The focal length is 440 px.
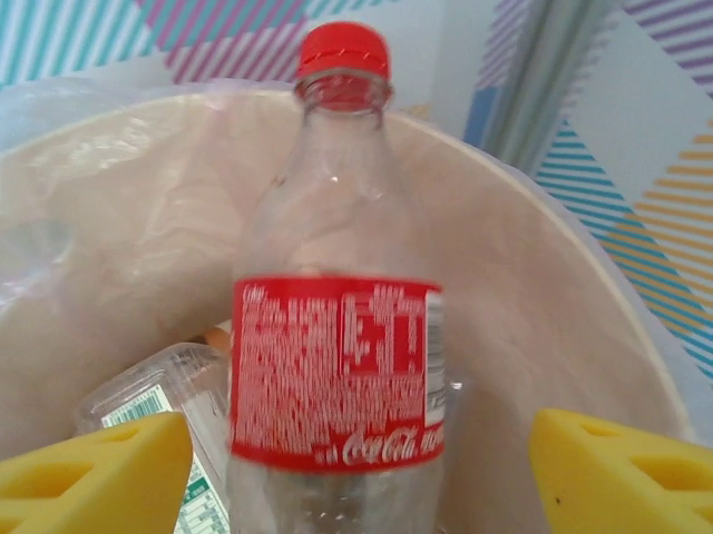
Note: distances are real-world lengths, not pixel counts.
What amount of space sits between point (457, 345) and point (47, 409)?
0.213 m

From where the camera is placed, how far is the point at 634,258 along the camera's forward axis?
12.05 inches

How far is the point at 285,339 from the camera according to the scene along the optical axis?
4.54 inches

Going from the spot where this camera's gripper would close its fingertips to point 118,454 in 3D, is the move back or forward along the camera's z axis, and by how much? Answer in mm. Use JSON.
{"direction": "back", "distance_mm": 22}

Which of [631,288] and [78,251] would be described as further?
[78,251]

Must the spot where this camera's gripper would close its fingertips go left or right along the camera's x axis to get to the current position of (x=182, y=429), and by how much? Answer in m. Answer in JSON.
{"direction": "left", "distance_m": 0.036}

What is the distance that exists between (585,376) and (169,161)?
17.9 cm

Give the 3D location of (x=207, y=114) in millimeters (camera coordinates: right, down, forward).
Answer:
(-55, -60, 168)

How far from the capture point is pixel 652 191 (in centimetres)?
27.5

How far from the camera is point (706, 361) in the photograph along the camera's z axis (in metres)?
0.270

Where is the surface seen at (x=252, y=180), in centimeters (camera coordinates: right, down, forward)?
(-4.5, -4.0, 20.1)

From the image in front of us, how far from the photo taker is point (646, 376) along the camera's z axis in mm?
118

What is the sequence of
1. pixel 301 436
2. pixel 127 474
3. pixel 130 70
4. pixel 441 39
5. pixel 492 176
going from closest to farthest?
pixel 127 474 < pixel 301 436 < pixel 492 176 < pixel 130 70 < pixel 441 39

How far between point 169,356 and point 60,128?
0.095 metres

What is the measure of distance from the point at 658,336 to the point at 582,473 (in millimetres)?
65

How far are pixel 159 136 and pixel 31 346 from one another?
0.386 feet

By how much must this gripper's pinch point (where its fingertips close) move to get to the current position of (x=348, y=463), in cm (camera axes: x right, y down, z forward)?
(-0.2, 1.4, 1.6)

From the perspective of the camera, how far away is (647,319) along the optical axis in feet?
0.396

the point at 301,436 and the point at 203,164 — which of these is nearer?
the point at 301,436

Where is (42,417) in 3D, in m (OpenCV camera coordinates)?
(-0.153, 0.074, 0.215)

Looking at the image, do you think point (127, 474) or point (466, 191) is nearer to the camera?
point (127, 474)

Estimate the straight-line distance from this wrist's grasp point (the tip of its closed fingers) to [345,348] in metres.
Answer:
0.025

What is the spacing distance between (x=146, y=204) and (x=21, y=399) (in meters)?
0.109

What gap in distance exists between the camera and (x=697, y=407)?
4.32 inches

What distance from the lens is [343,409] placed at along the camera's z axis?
0.111 metres

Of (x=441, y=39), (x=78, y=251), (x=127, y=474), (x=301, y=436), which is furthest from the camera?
(x=441, y=39)

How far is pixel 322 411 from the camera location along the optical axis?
11.1cm
